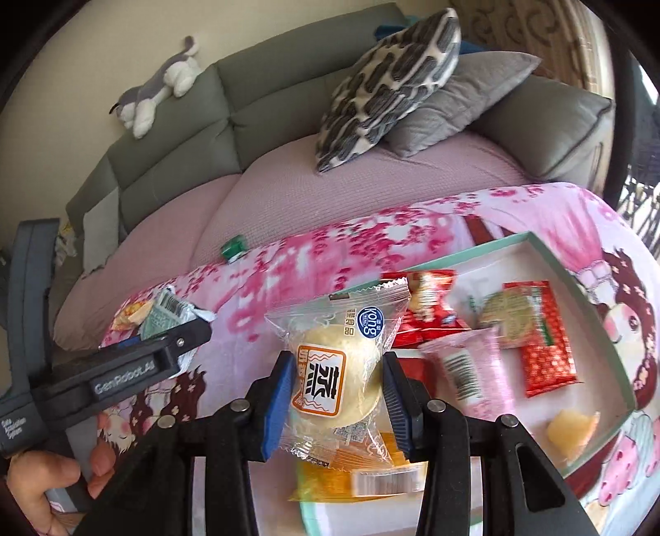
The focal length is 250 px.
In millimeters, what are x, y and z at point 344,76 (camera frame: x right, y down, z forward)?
(32, -736, 637)

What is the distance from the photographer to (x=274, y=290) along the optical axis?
32.7cm

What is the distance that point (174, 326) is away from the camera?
15.9 centimetres

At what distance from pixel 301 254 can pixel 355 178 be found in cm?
19.0

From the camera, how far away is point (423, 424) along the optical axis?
70 mm

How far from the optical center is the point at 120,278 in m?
0.621

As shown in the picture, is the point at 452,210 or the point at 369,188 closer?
the point at 452,210

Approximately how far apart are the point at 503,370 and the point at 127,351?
9.05 inches

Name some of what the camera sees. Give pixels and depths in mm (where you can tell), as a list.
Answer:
- pink packet (470, 367): 153 mm
- clear-wrapped round bun (346, 379)
- orange packet (363, 474): 125 mm
- shallow mint-rimmed box tray (549, 264): 203 mm

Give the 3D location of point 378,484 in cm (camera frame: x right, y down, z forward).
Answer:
(2.7, 11.9, 12.1)

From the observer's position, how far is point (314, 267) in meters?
0.327

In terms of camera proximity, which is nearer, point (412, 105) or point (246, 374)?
point (246, 374)

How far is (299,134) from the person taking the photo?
756 mm

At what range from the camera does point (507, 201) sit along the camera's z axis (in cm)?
29.0

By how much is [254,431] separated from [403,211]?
33.7cm

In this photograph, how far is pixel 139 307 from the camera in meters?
0.372

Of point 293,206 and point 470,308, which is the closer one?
point 470,308

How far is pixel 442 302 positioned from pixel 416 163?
0.321 m
